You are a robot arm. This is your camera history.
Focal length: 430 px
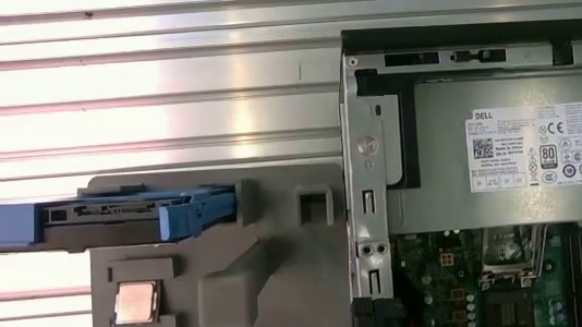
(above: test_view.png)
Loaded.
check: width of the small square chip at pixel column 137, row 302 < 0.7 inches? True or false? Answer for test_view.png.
False
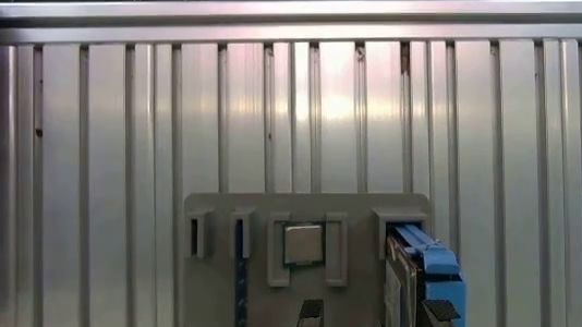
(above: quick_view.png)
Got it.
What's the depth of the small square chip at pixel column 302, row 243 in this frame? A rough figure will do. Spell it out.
Fourteen inches
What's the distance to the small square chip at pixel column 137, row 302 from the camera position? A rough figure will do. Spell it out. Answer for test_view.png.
Fourteen inches
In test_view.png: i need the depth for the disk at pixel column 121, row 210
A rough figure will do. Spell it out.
Nine inches
